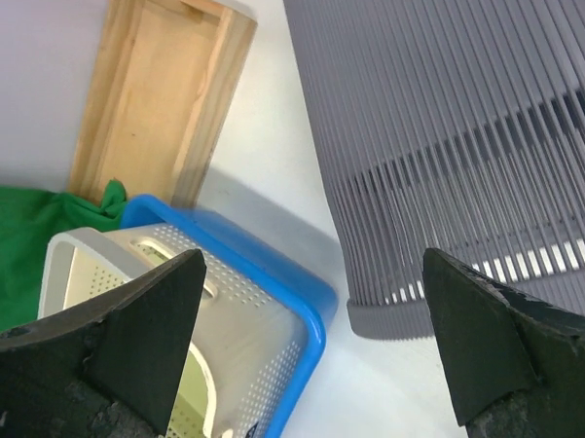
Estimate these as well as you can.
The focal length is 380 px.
Right now, the large grey plastic container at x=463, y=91 is 5in from the gripper tips.
